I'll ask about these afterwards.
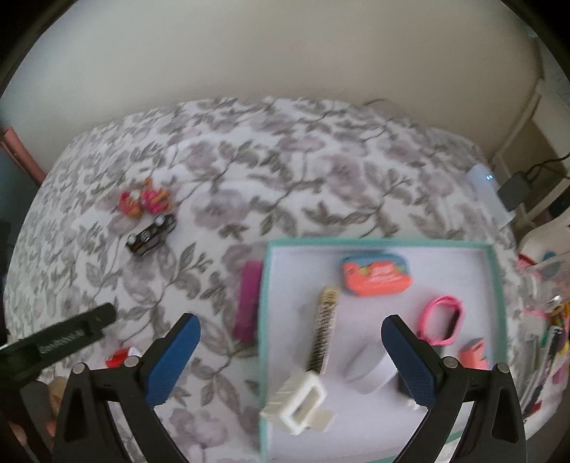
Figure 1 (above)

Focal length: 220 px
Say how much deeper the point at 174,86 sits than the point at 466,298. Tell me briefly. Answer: The gap is 5.9 in.
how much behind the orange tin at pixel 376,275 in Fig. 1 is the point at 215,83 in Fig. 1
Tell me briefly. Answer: Roughly 6.2 in.
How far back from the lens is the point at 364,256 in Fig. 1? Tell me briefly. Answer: Maybe 8.1 in.
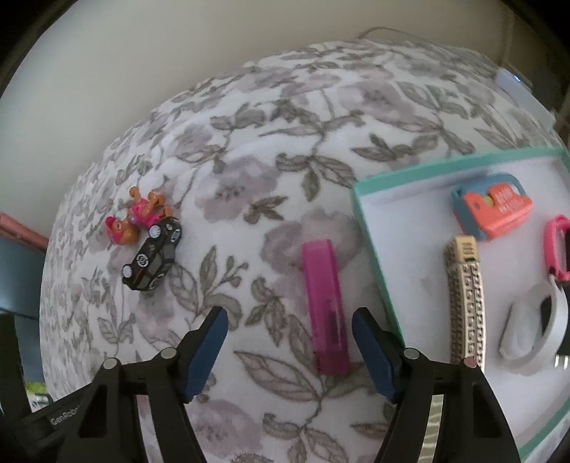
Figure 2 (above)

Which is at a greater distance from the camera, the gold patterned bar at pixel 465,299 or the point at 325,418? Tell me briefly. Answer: The point at 325,418 is the more distant one.
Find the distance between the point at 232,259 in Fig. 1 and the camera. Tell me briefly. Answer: It's 9.0 in away.
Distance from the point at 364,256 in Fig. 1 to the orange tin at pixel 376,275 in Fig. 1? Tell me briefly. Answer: I'd say 0.9 in.
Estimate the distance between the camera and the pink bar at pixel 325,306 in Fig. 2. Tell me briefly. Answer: 4.7 in.
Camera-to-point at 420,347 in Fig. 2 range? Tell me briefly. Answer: It's about 4.0 in away.
